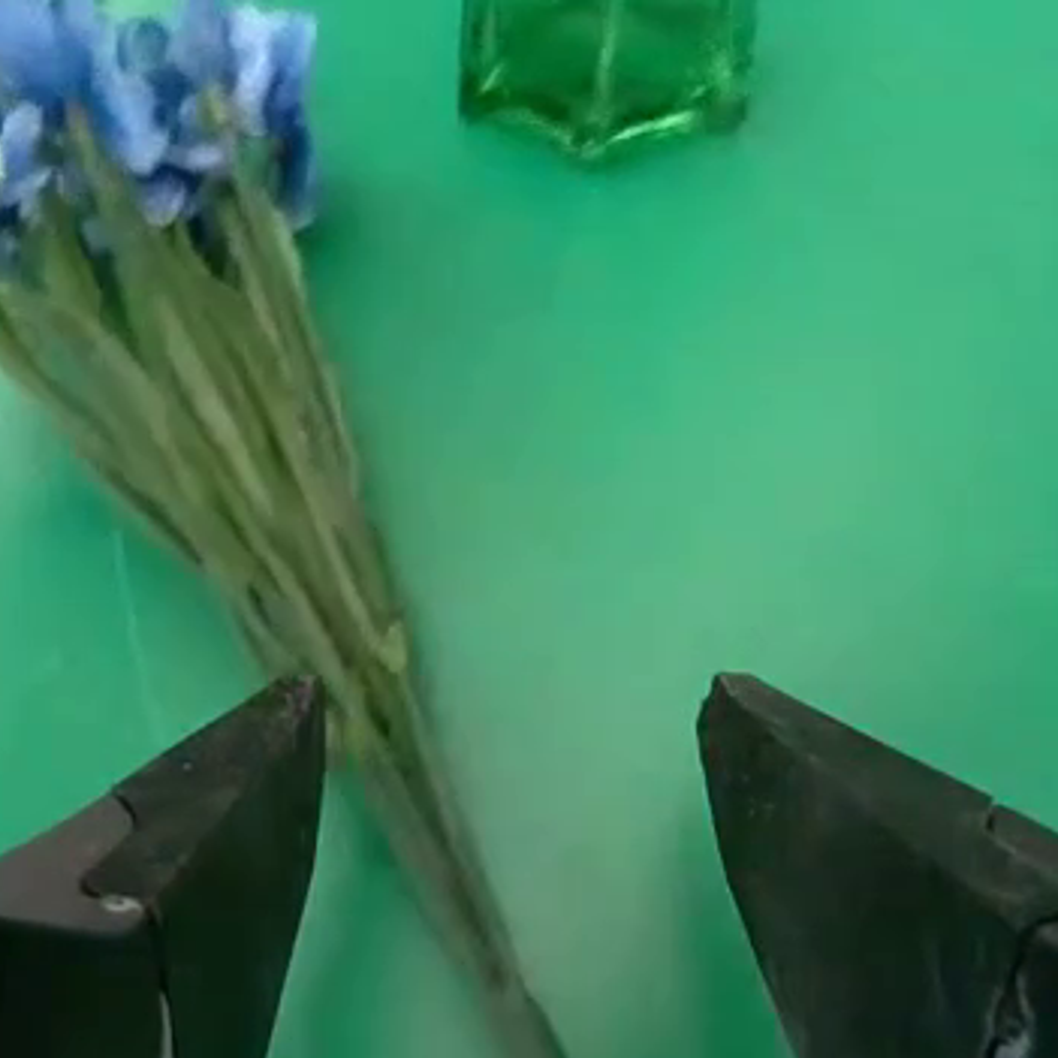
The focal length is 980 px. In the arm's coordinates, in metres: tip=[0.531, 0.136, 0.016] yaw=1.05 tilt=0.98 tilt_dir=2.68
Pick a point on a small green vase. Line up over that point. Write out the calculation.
Small green vase: pixel (607, 73)
Spot straight below the gripper: (490, 775)
Offset right in the image ≈ 0.030 m
Offset up in the image ≈ 0.129 m
Image right, in the arm's axes = (cos(yaw), sin(yaw)) = (cos(1.05), sin(1.05)) = (0.498, 0.867)
Image up, in the arm's axes = (-sin(yaw), cos(yaw)) = (-0.867, 0.498)
Move = offset right · image right + offset up · image up = 0.030 · (0.498, 0.867) + 0.129 · (-0.867, 0.498) = (-0.097, 0.090) m
New position = tip + move = (0.531, 0.136) + (-0.097, 0.090) = (0.434, 0.226) m
Length of the move = √((-0.097)² + 0.090²) = 0.132 m
Lined up before moving (within 0.02 m)? 0.132 ≥ 0.02, so no
